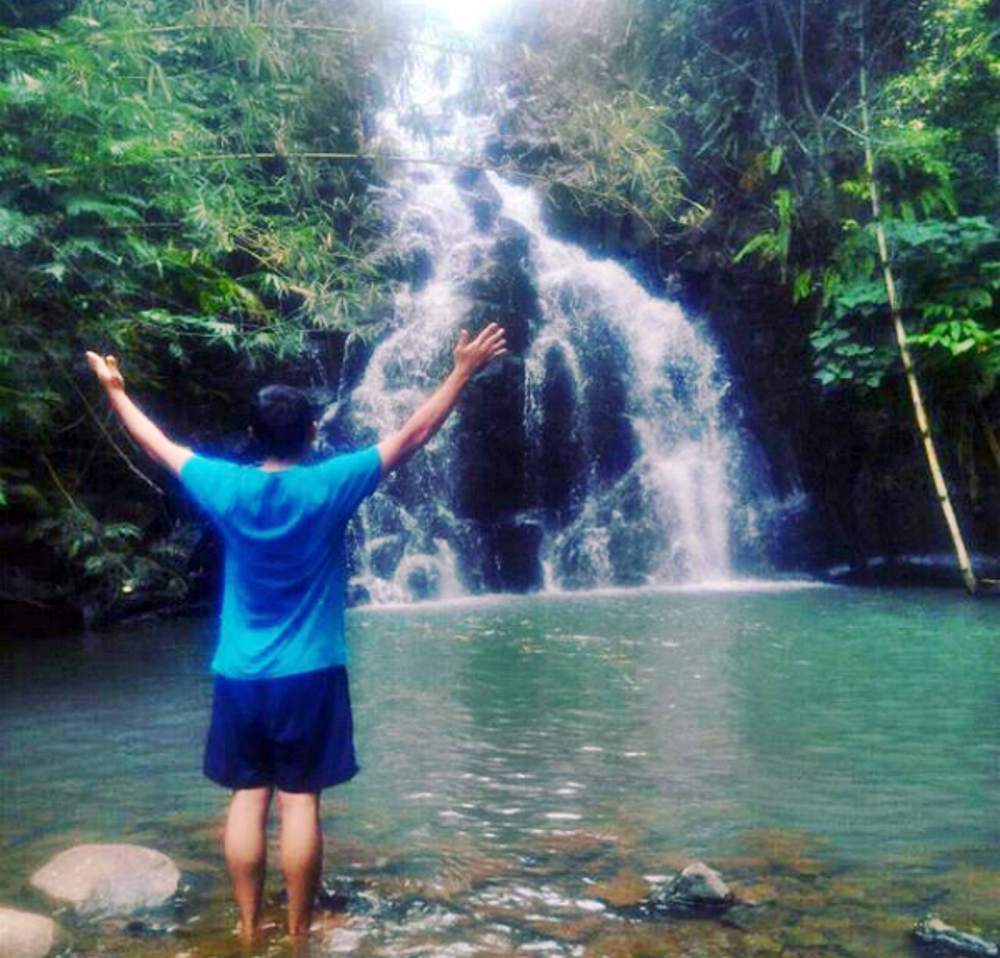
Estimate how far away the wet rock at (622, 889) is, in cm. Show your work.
Edges: (592, 896), (641, 876)
Real size ≈ 17.3 cm
Size in the image = sqrt((641 - 592)^2 + (896 - 876)^2) = 53 px
Focal length ≈ 1070 px
Distance from the camera = focal length * real size / size in the image = 1070 * 17.3 / 53 = 349.3 cm
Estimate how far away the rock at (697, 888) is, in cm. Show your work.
Edges: (669, 893), (733, 893)
Real size ≈ 19.9 cm
Size in the image = 733 - 669 = 64 px
Distance from the camera = focal length * real size / size in the image = 1070 * 19.9 / 64 = 332.7 cm
